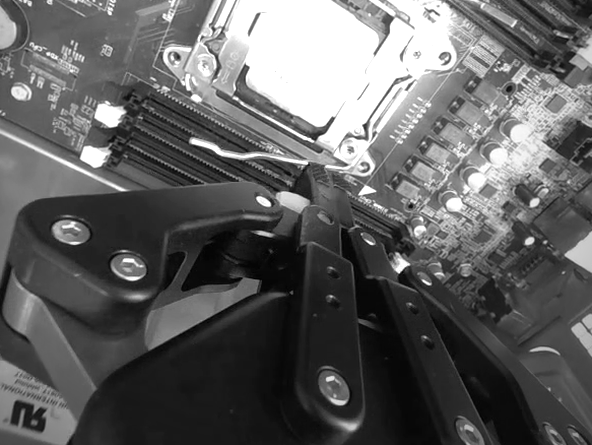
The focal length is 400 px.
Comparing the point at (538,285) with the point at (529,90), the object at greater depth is the point at (538,285).
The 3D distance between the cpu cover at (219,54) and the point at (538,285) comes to 19.1 cm.
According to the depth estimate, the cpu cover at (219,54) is 15.5 cm from the camera.
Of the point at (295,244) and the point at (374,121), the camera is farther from the point at (374,121).
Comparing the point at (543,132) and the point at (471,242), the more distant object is the point at (471,242).
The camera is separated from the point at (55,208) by 7.2 cm.
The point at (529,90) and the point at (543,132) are 2.1 cm apart.
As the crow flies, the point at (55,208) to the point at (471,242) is 19.2 cm.
